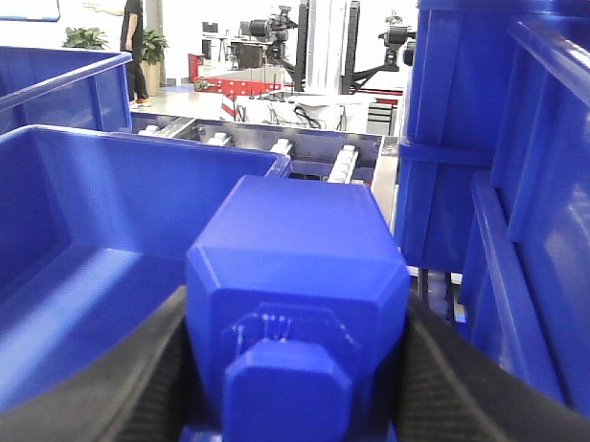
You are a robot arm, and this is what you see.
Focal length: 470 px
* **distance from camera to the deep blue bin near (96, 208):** 63.0 cm.
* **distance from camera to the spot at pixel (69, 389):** 7.4 cm.
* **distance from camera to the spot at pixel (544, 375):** 27.8 cm.
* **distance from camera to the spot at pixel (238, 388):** 8.6 cm.
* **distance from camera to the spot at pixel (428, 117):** 54.0 cm.
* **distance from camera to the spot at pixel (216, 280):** 8.7 cm.
